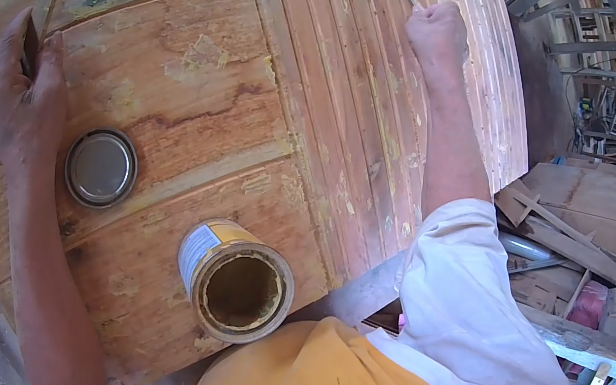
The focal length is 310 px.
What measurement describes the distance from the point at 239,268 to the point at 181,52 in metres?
0.23

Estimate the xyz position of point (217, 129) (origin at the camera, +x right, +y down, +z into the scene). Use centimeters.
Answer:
(-9.0, -6.4, 30.2)

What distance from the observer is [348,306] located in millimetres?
529

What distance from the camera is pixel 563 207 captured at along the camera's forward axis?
1.39 metres

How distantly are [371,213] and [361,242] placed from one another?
40 millimetres

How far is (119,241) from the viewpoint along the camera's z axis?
26.5 cm

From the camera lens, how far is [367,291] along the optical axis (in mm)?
545

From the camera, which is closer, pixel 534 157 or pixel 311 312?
pixel 311 312

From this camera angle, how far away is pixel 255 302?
0.29 meters

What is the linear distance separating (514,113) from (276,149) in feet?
1.88

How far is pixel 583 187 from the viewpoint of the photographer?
4.713 feet

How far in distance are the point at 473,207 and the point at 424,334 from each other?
0.499 feet

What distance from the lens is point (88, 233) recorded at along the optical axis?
0.25 m

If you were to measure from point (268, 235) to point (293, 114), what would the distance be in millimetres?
137

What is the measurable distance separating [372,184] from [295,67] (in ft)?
0.59

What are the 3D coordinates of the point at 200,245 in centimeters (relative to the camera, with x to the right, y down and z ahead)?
(-9.0, 4.2, 24.6)

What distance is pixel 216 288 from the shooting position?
0.29 metres

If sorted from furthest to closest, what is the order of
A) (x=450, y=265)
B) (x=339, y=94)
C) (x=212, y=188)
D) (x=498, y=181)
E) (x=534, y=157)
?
1. (x=534, y=157)
2. (x=498, y=181)
3. (x=339, y=94)
4. (x=212, y=188)
5. (x=450, y=265)

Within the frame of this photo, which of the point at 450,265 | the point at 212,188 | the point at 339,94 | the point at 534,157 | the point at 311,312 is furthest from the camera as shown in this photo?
the point at 534,157

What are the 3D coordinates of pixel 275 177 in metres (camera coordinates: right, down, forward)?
(-0.035, -0.017, 0.340)

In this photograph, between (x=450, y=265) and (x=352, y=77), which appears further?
(x=352, y=77)

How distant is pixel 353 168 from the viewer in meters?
0.39

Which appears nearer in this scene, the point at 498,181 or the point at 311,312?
the point at 311,312
